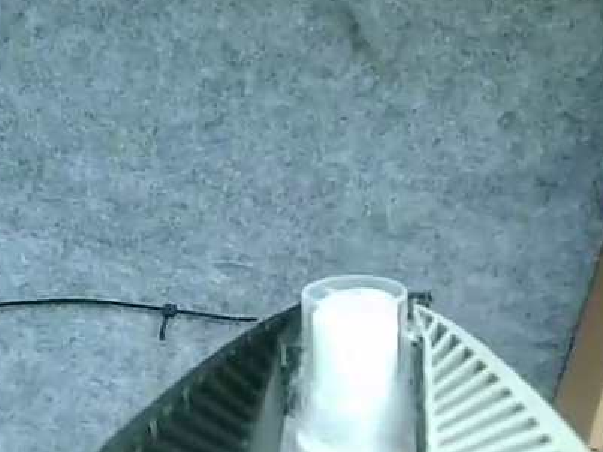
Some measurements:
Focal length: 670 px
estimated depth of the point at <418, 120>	25.8 cm.
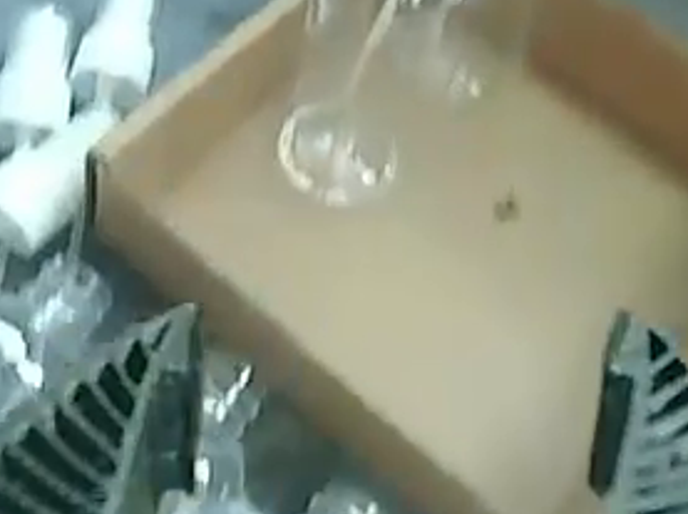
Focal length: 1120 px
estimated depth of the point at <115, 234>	29.0 cm.
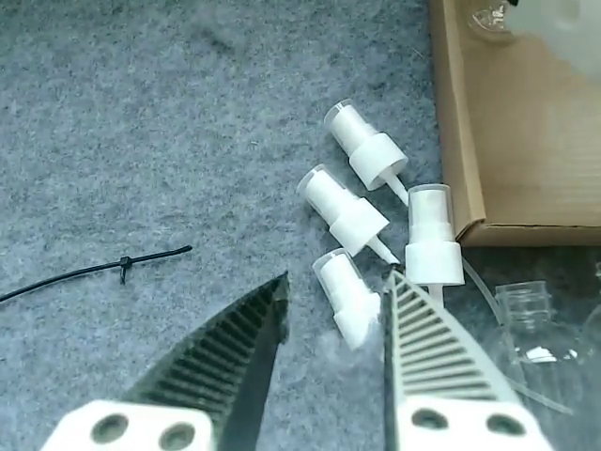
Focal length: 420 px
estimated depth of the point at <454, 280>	16.4 cm.
